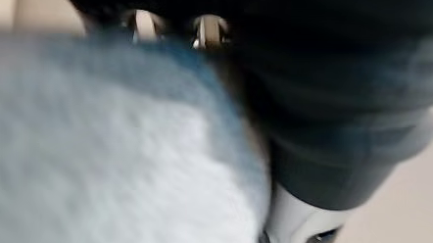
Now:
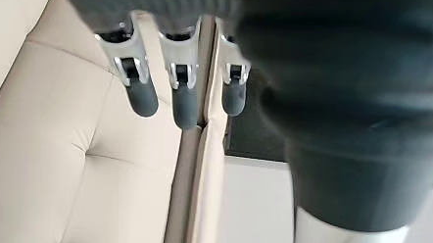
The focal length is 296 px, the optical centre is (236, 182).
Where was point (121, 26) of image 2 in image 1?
on the gripper
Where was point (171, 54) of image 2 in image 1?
moved
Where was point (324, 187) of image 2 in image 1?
on the gripper
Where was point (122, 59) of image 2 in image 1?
moved
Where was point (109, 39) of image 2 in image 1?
on the gripper
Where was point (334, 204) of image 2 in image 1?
on the gripper
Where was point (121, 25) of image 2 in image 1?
on the gripper
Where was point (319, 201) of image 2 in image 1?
on the gripper
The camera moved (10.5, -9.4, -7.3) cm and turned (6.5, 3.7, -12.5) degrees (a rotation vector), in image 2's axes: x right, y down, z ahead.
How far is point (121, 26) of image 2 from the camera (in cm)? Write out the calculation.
In image 1: it moves with the camera, so can't triangulate
Depth by eye ≈ 9.8 cm
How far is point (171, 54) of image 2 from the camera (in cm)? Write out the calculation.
In image 1: it moved, so can't triangulate
Depth by eye ≈ 14.0 cm
